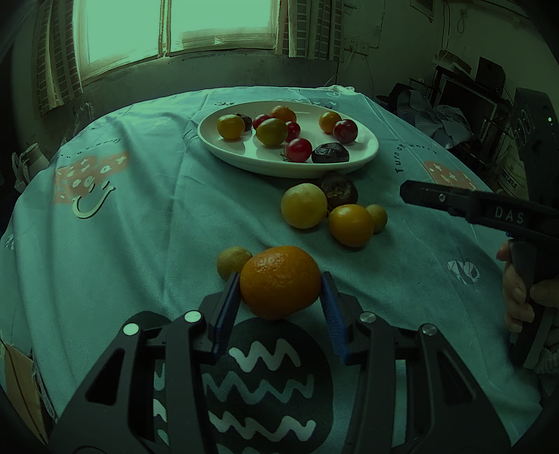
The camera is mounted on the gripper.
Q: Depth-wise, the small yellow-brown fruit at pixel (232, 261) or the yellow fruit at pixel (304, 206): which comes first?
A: The small yellow-brown fruit.
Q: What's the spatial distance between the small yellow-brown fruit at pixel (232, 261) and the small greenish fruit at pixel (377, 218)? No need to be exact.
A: 13cm.
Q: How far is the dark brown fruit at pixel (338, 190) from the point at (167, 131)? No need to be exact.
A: 29cm.
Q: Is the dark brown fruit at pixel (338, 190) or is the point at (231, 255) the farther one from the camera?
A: The dark brown fruit at pixel (338, 190).
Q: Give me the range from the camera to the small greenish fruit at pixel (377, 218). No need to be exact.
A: 18cm.
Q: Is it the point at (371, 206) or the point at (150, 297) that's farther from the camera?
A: The point at (371, 206).
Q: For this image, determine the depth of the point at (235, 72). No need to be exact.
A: 87cm.
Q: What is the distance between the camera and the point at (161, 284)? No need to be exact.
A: 13cm.
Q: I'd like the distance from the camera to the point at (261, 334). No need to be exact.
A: 12cm.
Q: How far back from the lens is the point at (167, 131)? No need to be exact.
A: 30cm.
